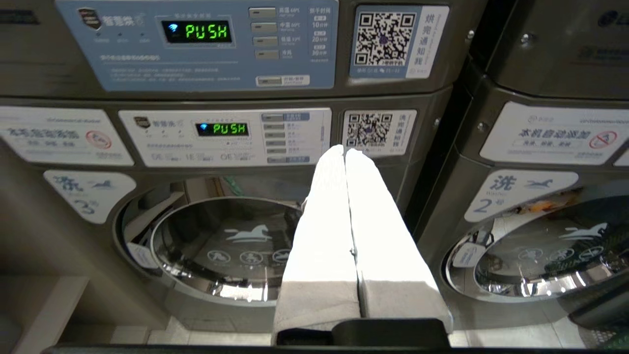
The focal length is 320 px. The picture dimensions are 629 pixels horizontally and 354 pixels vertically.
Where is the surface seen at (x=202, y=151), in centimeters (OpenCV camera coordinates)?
(-16.3, -4.2, 46.7)

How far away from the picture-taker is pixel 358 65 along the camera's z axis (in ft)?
1.264

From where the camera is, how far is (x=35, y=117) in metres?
0.431

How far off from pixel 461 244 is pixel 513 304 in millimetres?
446

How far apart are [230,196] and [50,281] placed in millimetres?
618

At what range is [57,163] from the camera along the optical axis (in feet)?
1.649

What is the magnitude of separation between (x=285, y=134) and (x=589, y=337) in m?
1.397

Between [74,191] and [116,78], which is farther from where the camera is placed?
[74,191]

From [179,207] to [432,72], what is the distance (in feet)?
1.571

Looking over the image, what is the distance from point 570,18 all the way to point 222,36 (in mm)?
377

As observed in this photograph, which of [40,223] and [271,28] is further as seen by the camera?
[40,223]

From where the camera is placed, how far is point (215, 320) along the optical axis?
1043 millimetres

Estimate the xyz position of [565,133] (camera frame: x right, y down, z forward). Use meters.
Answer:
(0.361, -0.068, 0.467)

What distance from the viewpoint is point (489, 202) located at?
59.1cm

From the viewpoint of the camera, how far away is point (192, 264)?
77.0 centimetres

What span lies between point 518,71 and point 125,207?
0.675m

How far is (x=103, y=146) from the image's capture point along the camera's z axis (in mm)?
468

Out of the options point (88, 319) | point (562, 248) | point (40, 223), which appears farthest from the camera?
point (88, 319)

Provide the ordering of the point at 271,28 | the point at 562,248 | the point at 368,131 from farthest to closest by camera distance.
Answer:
the point at 562,248
the point at 368,131
the point at 271,28

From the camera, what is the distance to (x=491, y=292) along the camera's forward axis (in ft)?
2.832

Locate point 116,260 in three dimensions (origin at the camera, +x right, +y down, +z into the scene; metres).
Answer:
(-0.478, 0.192, 0.771)

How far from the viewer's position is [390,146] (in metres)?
0.492

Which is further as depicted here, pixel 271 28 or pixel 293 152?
pixel 293 152
